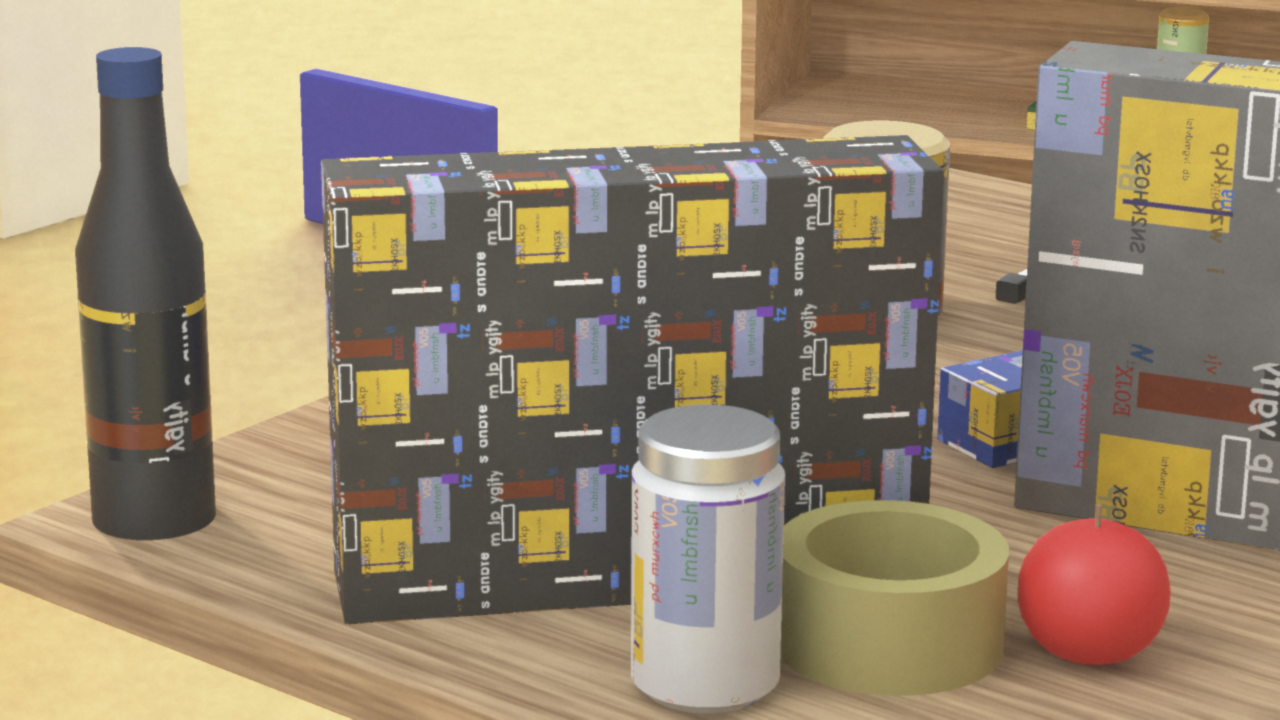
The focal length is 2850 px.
Farther one, the jar at (707, 558) or the plug at (1012, 287)? Reply in plain English.
My answer is the plug.

Estimate the camera's range to the bottle at (143, 320). Reply in plain English.
Somewhere near 4.4 ft.

Figure out whether the spot at (574, 205) or the spot at (14, 167) is nearer the camera. Reply in plain English.
The nearer one is the spot at (574, 205).

Need depth of the spot at (321, 460) from the camera. Reply in plain English.
Somewhere near 4.8 ft.

Which has more distance from the camera: the spot at (90, 342) or the spot at (4, 399)? Reply in plain English.
That would be the spot at (4, 399).

How far back from the lens is the spot at (438, 444)? Reply in plain English.
The spot at (438, 444) sits about 4.1 ft away.

